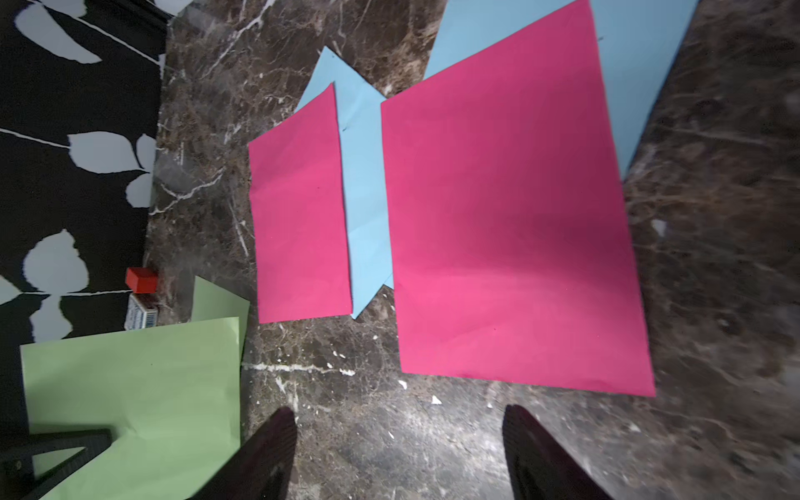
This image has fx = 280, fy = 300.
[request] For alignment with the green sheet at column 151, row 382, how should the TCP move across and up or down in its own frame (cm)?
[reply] Move 23.0 centimeters left and 12.7 centimeters down.
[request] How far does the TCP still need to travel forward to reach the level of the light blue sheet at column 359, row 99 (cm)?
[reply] 22.8 centimeters ahead.
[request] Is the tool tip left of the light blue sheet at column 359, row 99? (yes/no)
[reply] no
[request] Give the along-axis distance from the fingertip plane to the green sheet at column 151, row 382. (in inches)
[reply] Approx. 4.7 inches.
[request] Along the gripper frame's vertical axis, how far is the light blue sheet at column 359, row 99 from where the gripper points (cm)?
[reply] It's 9.3 centimeters up in the gripper's frame.
